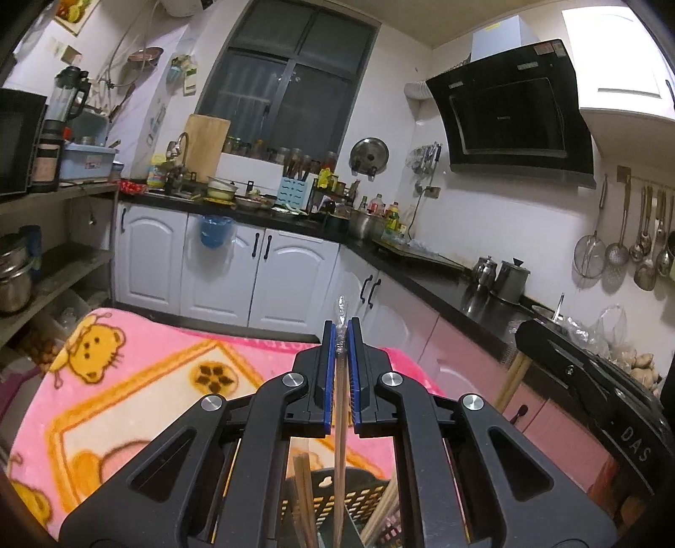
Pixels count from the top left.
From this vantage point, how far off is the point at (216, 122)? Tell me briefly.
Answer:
Depth: 1.45 metres.
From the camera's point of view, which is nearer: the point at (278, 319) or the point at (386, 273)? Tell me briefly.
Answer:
the point at (386, 273)
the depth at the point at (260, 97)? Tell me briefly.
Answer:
About 1.63 metres.
